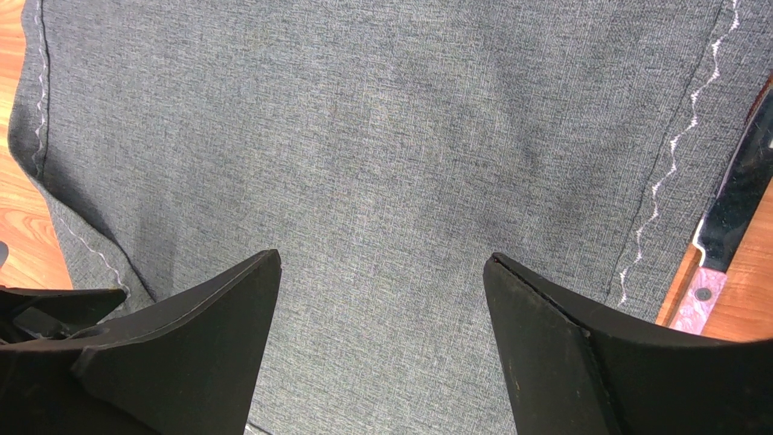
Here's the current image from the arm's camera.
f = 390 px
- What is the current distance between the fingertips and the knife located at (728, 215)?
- About 0.162 m
